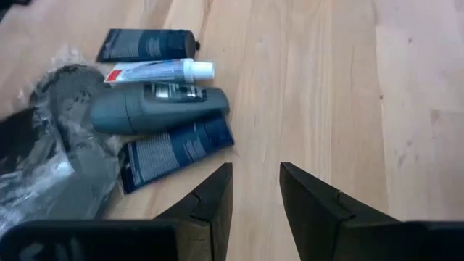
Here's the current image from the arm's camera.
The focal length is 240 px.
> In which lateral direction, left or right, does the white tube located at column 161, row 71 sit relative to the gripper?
Left.
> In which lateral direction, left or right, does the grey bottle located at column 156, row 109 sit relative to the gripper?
Left.
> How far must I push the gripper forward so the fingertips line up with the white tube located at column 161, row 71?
Around 12.8 centimeters.
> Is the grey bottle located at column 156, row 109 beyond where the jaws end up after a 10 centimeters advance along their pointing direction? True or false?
False.
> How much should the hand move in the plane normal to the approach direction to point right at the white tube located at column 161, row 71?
7.8 centimeters left; 3.2 centimeters up.
